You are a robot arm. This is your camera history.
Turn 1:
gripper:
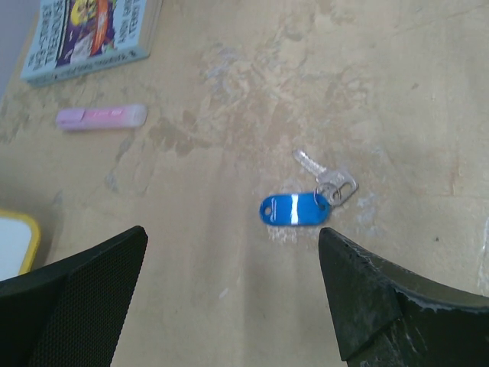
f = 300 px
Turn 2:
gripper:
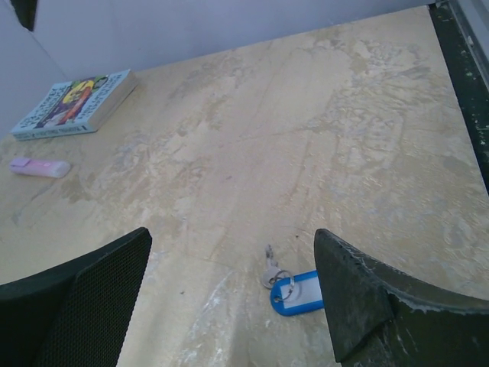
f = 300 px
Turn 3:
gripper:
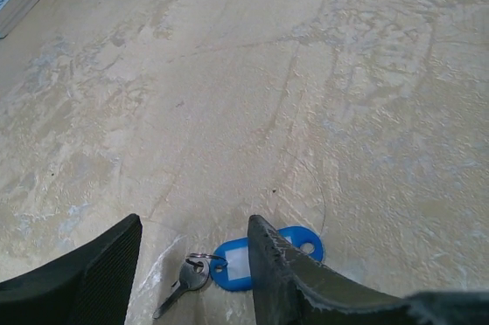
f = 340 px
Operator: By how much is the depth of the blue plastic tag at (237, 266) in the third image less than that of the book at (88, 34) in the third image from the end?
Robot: 21.4 cm
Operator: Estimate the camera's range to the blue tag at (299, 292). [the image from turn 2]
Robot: around 17.7 cm
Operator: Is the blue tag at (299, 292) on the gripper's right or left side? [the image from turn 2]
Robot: right
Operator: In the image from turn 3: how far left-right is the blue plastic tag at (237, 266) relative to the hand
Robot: right: 1.8 cm
